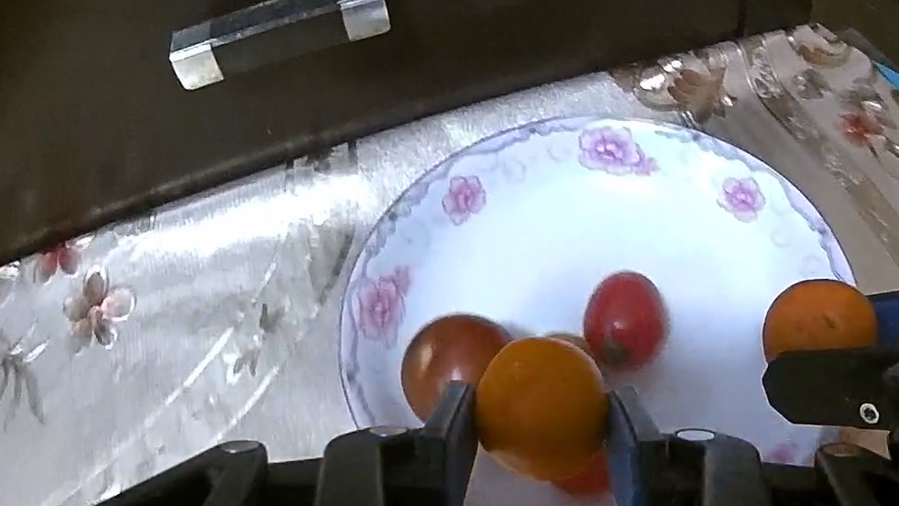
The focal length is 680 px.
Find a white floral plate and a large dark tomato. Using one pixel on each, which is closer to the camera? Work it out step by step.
White floral plate: at (513, 231), depth ≈ 27.4 cm
Large dark tomato: at (452, 347), depth ≈ 20.4 cm
Depths: 20.4 < 27.4
Answer: large dark tomato
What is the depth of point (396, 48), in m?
0.283
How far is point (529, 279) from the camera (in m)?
0.262
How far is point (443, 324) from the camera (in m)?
0.210
